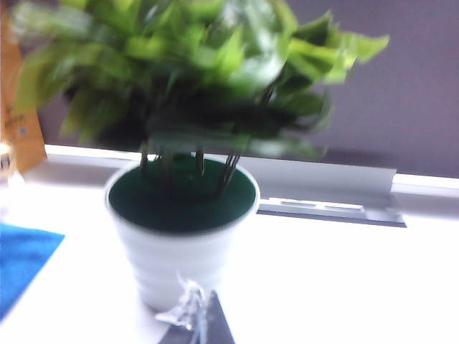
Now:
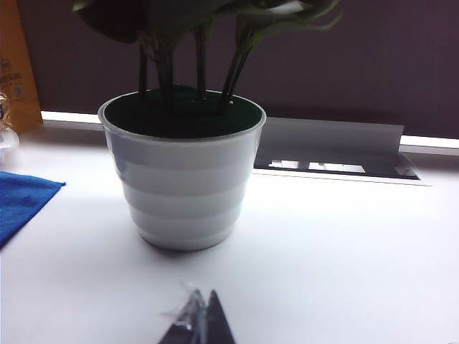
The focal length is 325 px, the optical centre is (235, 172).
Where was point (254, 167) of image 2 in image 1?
hidden
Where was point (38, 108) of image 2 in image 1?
[42, 144]
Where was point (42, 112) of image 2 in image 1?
[46, 147]
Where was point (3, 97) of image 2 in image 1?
[8, 147]
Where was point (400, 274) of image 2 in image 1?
[383, 343]
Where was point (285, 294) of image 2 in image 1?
out of view
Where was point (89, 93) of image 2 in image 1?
hidden
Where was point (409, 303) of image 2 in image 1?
out of view
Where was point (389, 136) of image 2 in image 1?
[382, 178]
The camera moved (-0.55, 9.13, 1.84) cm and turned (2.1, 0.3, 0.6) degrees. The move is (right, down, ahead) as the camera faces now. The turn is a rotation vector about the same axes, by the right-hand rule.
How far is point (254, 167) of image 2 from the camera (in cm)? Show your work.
In image 1: hidden, so can't triangulate
Depth ≈ 51.0 cm
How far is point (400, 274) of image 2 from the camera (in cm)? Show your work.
In image 1: (383, 343)
Lens distortion: small
With the camera's turn undone = (383, 343) rotated by (-2.1, -0.3, -0.6) degrees = (386, 356)
Parallax in y = 356 - 274 = 82 px
Pixels from centre = 356 - 172 = 184 px
Depth = (focal length · move down - pixels from centre · move ahead) / parallax = (325 · 9.13 - 184 · 1.84) / 82 = (2967.25 - 338.56) / 82 = 2628.69 / 82 = 32.1 cm
